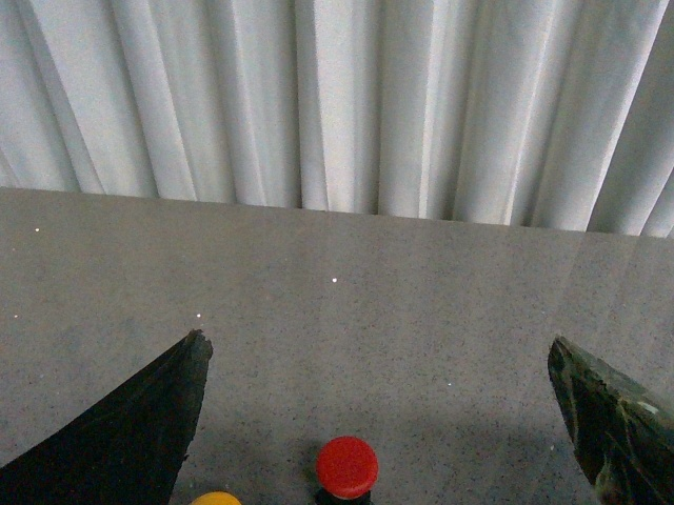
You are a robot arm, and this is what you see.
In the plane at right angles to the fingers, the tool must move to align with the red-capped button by 0.002 m to the left and 0.167 m down.
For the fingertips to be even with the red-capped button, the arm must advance 0.079 m.
